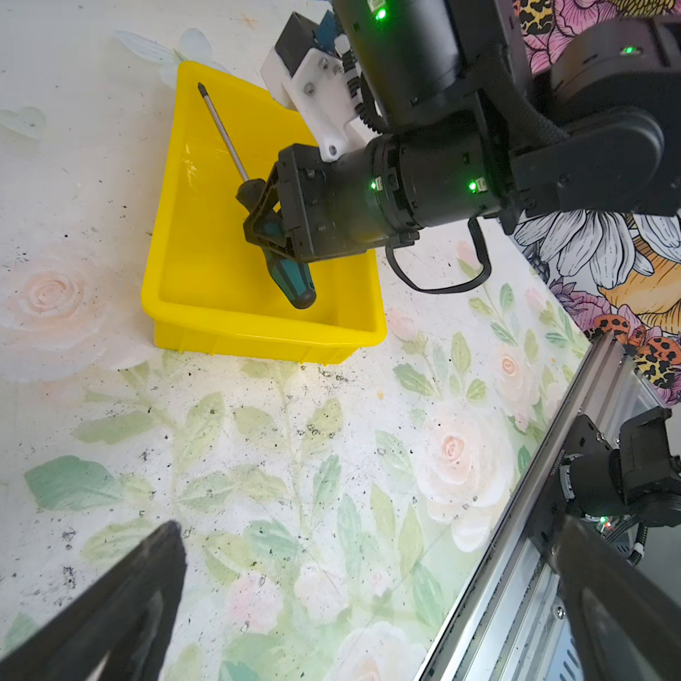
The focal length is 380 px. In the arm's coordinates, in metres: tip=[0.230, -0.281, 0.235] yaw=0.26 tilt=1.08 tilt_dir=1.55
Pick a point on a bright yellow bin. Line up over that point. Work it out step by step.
Bright yellow bin: at (207, 265)
Where the gripper would land: (222, 568)
Offset right in the image ≈ -0.056 m
Offset up in the image ≈ 0.225 m
Image right, in the arm's axes = (cos(yaw), sin(yaw)) = (cos(0.26), sin(0.26)) = (0.966, 0.257)
Image up, in the arm's axes = (-sin(yaw), cos(yaw)) = (-0.257, 0.966)
Move = offset right · image right + offset up · image up = -0.056 · (0.966, 0.257) + 0.225 · (-0.257, 0.966) = (-0.112, 0.203) m
New position = tip + move = (0.230, -0.281) + (-0.112, 0.203) = (0.118, -0.078) m
Length of the move = √((-0.112)² + 0.203²) = 0.232 m
Already lined up (within 0.02 m)? 0.232 ≥ 0.02, so no
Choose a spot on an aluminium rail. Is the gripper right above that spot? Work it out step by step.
Aluminium rail: at (498, 558)
Where the gripper would land: (222, 568)
Offset right in the image ≈ 0.258 m
Offset up in the image ≈ 0.007 m
Image right, in the arm's axes = (cos(yaw), sin(yaw)) = (cos(0.26), sin(0.26)) = (0.966, 0.257)
Image up, in the arm's axes = (-sin(yaw), cos(yaw)) = (-0.257, 0.966)
Move = offset right · image right + offset up · image up = 0.258 · (0.966, 0.257) + 0.007 · (-0.257, 0.966) = (0.247, 0.073) m
New position = tip + move = (0.230, -0.281) + (0.247, 0.073) = (0.477, -0.208) m
Length of the move = √(0.247² + 0.073²) = 0.258 m
Lined up (within 0.02 m)? 0.258 ≥ 0.02, so no
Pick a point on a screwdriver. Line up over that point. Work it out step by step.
Screwdriver: at (291, 282)
Where the gripper would land: (222, 568)
Offset right in the image ≈ 0.006 m
Offset up in the image ≈ 0.184 m
Image right, in the arm's axes = (cos(yaw), sin(yaw)) = (cos(0.26), sin(0.26)) = (0.966, 0.257)
Image up, in the arm's axes = (-sin(yaw), cos(yaw)) = (-0.257, 0.966)
Move = offset right · image right + offset up · image up = 0.006 · (0.966, 0.257) + 0.184 · (-0.257, 0.966) = (-0.041, 0.179) m
New position = tip + move = (0.230, -0.281) + (-0.041, 0.179) = (0.189, -0.102) m
Length of the move = √((-0.041)² + 0.179²) = 0.184 m
Already lined up (within 0.02 m)? 0.184 ≥ 0.02, so no
